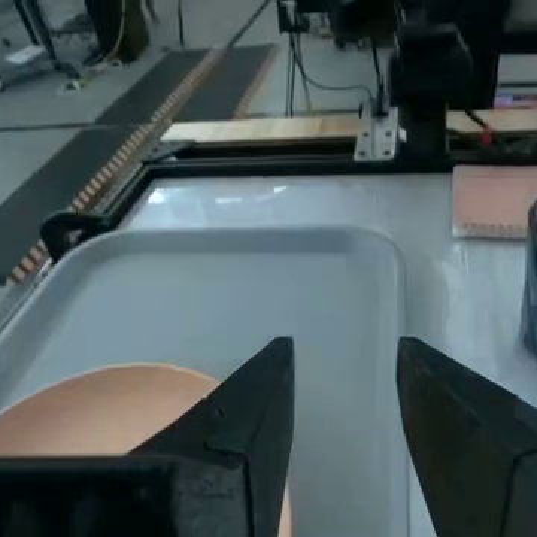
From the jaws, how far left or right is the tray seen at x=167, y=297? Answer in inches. Estimate: 5.8 in to the left.
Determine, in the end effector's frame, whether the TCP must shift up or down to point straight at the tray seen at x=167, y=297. Shift down.
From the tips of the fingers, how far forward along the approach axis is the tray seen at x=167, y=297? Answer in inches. 13.8 in more.
